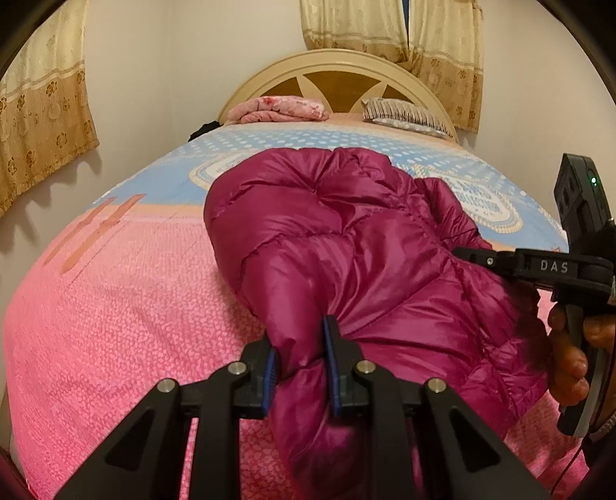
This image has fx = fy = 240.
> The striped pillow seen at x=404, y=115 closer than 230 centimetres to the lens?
yes
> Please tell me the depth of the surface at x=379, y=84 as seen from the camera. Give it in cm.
126.1 centimetres
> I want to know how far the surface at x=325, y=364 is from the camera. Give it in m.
0.091 metres
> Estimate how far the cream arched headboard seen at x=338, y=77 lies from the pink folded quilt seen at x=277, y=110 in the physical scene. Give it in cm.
66.6 centimetres
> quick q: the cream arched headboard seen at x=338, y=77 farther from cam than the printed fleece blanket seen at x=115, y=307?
yes
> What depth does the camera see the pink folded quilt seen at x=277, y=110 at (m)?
1.078 metres
